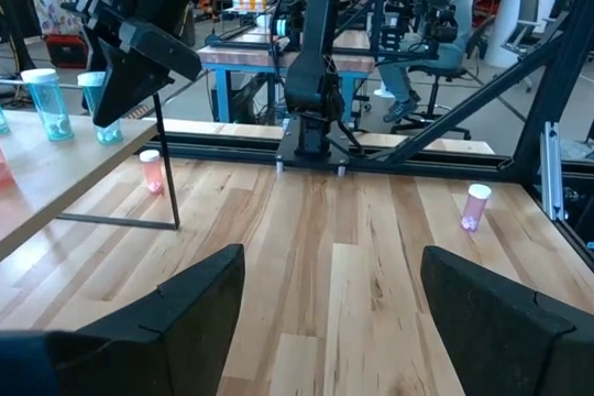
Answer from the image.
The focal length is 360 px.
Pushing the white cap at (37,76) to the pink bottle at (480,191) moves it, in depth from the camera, farther
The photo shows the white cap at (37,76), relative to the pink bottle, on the left.
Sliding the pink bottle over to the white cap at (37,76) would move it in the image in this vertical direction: up.
